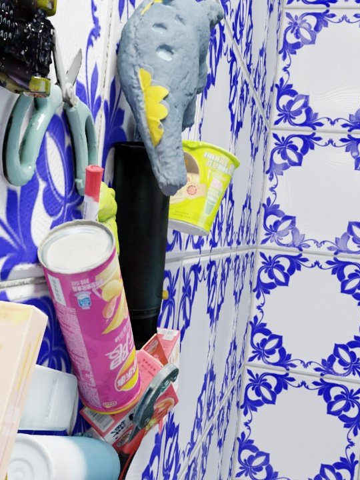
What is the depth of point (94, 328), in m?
0.562
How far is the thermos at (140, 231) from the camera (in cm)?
73.6
